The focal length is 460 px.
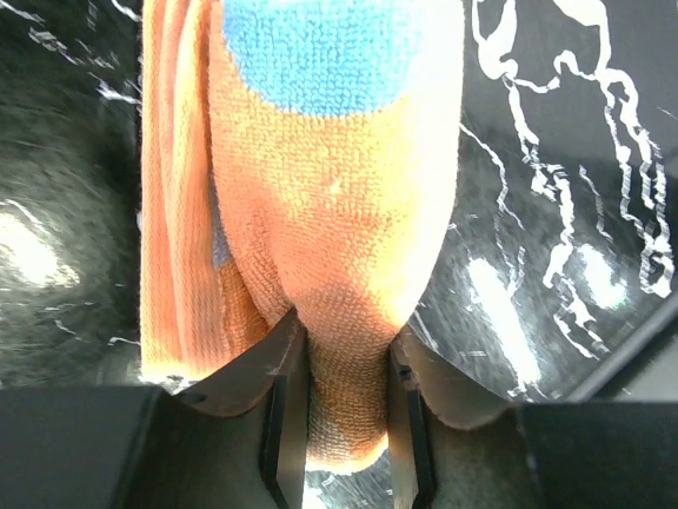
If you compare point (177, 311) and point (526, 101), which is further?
point (526, 101)

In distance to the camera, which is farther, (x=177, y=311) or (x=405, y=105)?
(x=177, y=311)

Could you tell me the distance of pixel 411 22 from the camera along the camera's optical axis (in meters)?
0.086

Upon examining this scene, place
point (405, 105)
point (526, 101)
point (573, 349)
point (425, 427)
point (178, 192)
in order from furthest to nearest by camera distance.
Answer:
1. point (573, 349)
2. point (526, 101)
3. point (178, 192)
4. point (405, 105)
5. point (425, 427)

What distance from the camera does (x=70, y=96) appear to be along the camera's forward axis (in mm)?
120

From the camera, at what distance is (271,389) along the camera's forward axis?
79mm

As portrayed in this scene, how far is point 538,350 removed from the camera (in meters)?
0.227

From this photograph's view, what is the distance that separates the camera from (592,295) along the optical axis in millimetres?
232

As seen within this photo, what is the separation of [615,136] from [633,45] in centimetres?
3.8

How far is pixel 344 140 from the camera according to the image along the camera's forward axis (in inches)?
3.72

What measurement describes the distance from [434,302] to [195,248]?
0.339 feet

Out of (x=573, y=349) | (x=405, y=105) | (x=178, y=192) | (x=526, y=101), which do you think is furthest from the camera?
(x=573, y=349)

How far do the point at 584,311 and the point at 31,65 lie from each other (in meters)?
0.248

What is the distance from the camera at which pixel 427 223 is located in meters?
0.102

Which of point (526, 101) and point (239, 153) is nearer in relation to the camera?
point (239, 153)

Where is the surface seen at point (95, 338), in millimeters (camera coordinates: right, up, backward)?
(-73, -25, -139)

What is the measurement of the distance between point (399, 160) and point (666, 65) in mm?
191

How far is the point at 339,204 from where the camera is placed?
0.099 m

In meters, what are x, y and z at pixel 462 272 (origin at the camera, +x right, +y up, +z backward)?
(0.052, -0.008, -0.191)

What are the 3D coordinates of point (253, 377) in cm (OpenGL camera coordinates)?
(-1.6, -2.3, -8.6)

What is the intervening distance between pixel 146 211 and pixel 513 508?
0.390 feet

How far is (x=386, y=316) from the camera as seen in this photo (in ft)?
0.359

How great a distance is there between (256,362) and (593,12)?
19.0 centimetres
